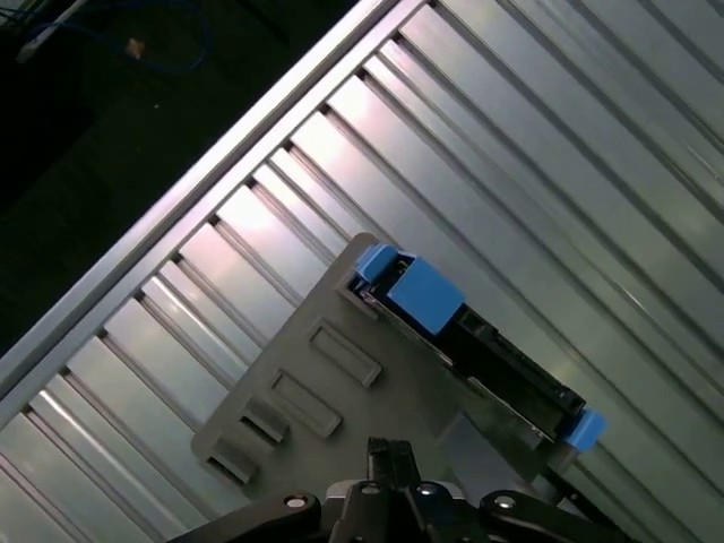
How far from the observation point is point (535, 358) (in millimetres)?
339

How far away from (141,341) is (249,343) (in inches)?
3.17

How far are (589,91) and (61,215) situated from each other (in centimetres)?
122.5

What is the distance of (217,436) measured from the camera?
322mm

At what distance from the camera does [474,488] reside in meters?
0.234

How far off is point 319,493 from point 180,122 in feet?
3.529

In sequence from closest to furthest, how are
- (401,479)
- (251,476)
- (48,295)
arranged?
(401,479) < (251,476) < (48,295)

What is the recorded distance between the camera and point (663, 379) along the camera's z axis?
1.121 ft

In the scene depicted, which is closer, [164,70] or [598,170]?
[598,170]

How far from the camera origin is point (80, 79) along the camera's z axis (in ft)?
3.725

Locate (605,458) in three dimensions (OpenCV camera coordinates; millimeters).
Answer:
(186, 139, 339)

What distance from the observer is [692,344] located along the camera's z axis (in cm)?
34.3

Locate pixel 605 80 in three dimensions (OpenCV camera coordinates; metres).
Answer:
(0.189, -0.153, 0.344)

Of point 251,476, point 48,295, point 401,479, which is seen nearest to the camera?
point 401,479

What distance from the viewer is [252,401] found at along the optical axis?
32.0 cm

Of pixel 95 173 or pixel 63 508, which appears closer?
pixel 63 508

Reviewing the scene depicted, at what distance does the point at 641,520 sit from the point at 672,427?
0.076m

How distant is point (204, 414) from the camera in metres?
0.331

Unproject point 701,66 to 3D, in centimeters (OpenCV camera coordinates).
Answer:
(26.6, -16.5, 34.7)

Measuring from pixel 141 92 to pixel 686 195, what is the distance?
121.2cm

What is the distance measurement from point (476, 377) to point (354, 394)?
0.521 feet

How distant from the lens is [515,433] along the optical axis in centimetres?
32.3

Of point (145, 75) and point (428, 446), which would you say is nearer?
point (428, 446)
